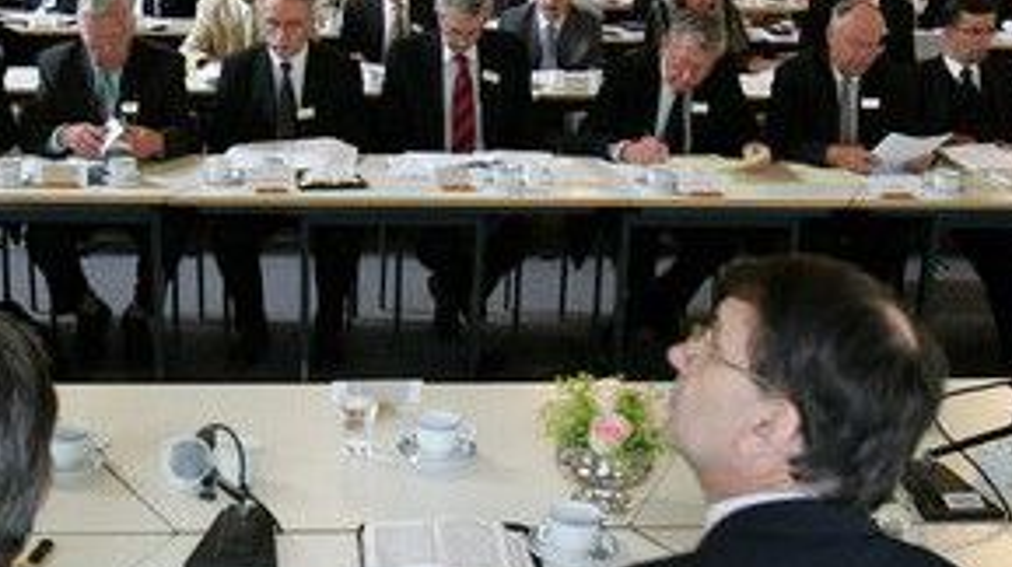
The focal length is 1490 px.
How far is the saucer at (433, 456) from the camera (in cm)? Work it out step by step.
Opposite edges: (399, 448), (477, 456)
Real span ≈ 14.1 cm
Span in the image = √((477 - 399)² + (456 - 448)²) = 78 px
Depth = focal length × real span / span in the image = 1490 × 14.1 / 78 = 269.3 cm
